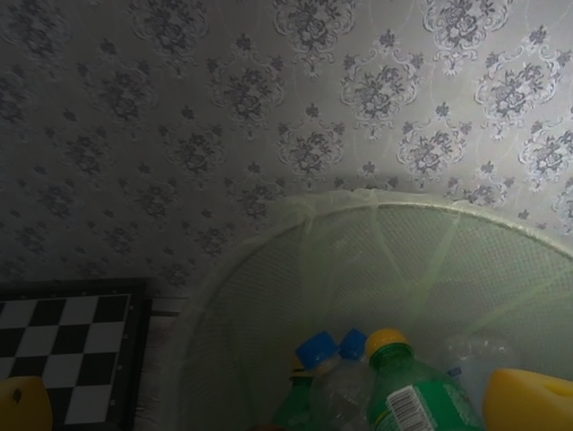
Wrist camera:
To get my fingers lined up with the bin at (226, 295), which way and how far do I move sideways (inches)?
0.8 inches to the left
